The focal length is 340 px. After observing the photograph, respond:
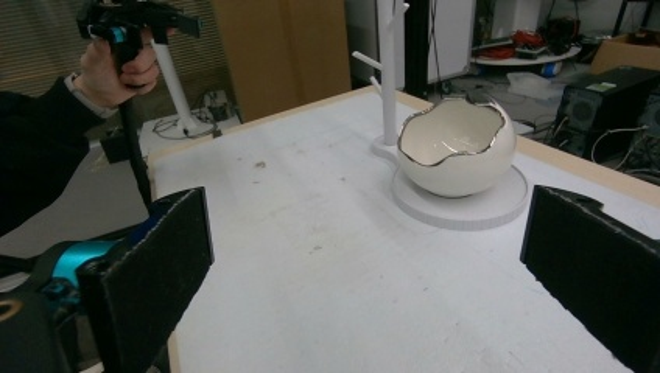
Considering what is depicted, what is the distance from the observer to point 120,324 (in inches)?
2.28

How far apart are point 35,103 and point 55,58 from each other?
255.9 cm

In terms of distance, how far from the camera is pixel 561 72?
2.595 meters

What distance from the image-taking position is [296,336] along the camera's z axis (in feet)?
0.958

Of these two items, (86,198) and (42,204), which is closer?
(42,204)

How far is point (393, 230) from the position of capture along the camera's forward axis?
390 millimetres

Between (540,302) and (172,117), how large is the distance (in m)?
2.699

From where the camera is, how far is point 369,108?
719 mm

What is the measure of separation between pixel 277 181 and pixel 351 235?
0.176m

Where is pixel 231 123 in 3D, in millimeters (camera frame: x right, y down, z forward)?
(-651, -413, 2233)

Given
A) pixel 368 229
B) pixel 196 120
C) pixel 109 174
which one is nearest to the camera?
pixel 368 229

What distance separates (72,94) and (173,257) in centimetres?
50.2

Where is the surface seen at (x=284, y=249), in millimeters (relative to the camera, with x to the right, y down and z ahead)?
(-52, 73, 387)

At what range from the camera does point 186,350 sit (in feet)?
0.963

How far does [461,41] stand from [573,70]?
96.8 centimetres

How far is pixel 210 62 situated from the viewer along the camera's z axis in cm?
248.5

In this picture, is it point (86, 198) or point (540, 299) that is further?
point (86, 198)

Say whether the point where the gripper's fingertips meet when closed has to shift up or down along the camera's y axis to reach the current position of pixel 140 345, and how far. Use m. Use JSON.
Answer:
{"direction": "down", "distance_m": 0.024}

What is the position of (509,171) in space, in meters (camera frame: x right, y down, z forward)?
(0.233, -0.018, 0.436)

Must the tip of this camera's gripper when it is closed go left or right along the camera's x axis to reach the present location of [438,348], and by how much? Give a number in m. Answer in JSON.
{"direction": "right", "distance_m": 0.077}

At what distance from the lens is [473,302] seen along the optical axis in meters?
0.297

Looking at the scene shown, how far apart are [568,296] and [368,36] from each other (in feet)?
8.222

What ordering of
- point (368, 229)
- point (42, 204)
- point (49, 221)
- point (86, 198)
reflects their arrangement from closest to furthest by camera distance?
point (368, 229), point (42, 204), point (49, 221), point (86, 198)

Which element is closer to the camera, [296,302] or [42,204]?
[296,302]

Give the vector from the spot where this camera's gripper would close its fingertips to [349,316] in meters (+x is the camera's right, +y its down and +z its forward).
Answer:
(0.009, 0.110, 0.189)

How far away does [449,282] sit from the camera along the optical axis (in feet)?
1.045

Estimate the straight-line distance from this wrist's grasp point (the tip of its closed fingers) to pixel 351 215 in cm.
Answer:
31.4
